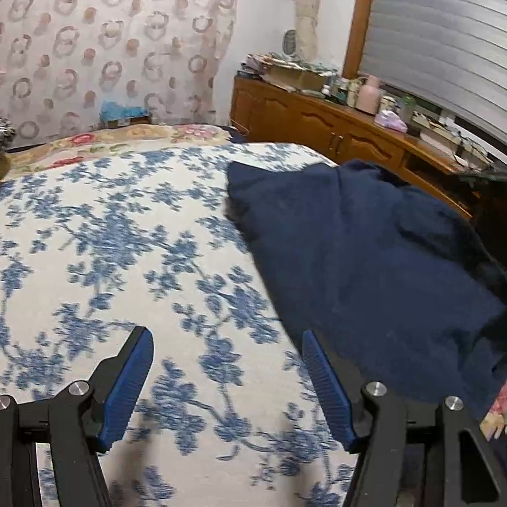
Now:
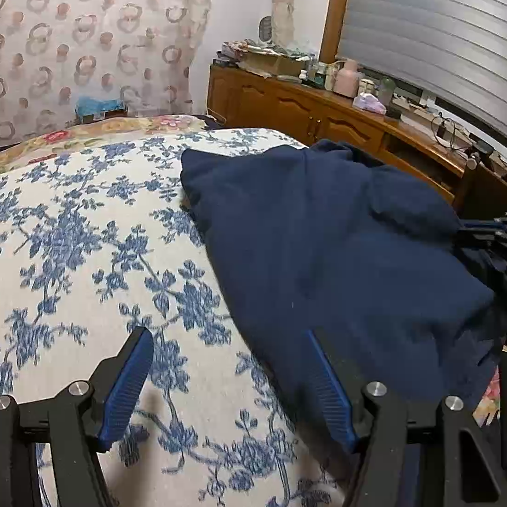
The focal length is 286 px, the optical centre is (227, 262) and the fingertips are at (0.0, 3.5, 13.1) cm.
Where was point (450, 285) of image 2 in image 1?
[470, 298]
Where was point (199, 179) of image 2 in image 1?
[246, 192]
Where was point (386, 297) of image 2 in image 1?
[414, 306]
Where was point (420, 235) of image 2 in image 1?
[443, 253]
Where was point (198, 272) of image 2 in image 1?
[246, 278]
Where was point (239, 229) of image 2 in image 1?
[285, 239]
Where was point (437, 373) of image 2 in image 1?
[458, 377]
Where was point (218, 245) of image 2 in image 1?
[265, 253]
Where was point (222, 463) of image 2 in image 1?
[273, 451]
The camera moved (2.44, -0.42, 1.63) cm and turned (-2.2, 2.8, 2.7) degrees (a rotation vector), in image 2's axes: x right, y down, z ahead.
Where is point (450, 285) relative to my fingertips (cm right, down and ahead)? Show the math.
In image 1: (470, 298)
Lens distortion: too large to triangulate
Depth: about 17.4 cm
Right of the camera: about 17.6 cm
Down from the camera: about 1.8 cm
Offset = (right, down, depth) - fingertips = (17.6, 1.8, 17.4) - (0.0, 3.5, 13.1) = (17.6, -1.7, 4.3) cm
Would closing now pinch that exact spot? no
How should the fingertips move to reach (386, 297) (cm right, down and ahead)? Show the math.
In image 1: (414, 306)
Lens distortion: too large to triangulate
Depth: about 17.1 cm
Right of the camera: about 10.7 cm
Down from the camera: about 2.3 cm
Offset = (right, down, depth) - fingertips = (10.7, 2.3, 17.1) - (0.0, 3.5, 13.1) = (10.7, -1.2, 4.0) cm
Would closing now pinch that exact spot? no
